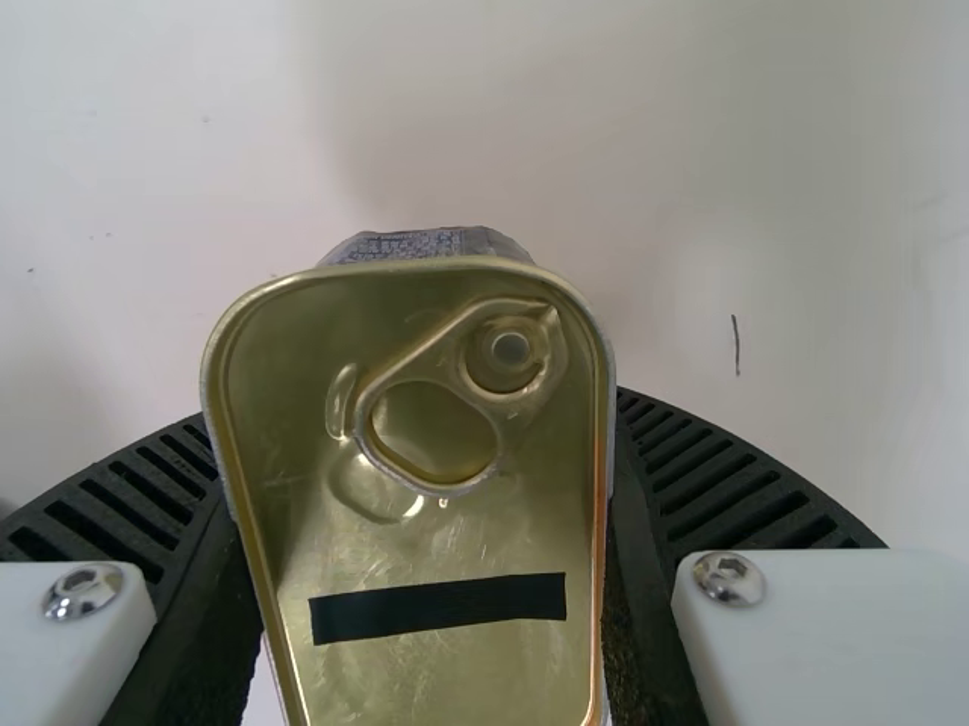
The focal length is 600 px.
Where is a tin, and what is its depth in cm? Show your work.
Pixel: (492, 530)
Edges: (224, 490), (606, 490)
Apparent size = 606 - 224 = 382 px
Actual size ~ 5.3 cm
Distance = focal length * actual size / apparent size = 600 * 5.3 / 382 = 8.3 cm
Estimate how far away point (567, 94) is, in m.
0.171
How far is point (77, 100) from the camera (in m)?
0.159
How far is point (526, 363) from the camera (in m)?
0.080
